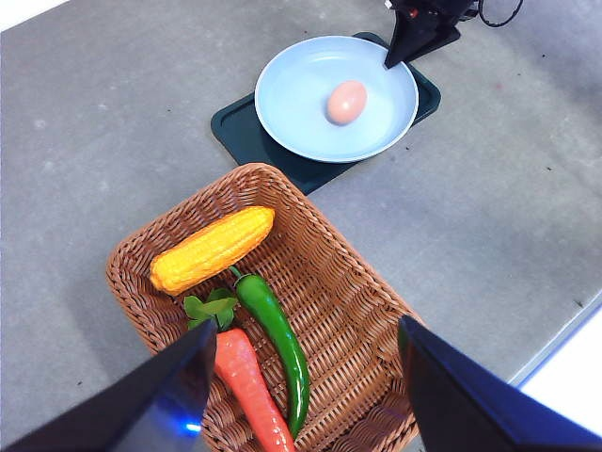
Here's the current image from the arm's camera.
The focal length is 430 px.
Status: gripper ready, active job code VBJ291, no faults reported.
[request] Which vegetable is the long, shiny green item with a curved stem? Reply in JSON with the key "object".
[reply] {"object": "chili pepper"}
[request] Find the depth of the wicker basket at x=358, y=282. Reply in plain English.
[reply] The wicker basket at x=358, y=282 appears at a camera distance of 40.4 cm.
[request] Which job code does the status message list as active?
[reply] Job code VBJ291
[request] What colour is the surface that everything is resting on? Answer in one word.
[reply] Grey
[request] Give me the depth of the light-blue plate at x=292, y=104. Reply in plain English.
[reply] The light-blue plate at x=292, y=104 appears at a camera distance of 56.7 cm.
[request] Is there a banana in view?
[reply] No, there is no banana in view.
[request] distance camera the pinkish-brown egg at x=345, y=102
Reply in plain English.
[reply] Looking through the camera, the pinkish-brown egg at x=345, y=102 is about 53.2 cm away.
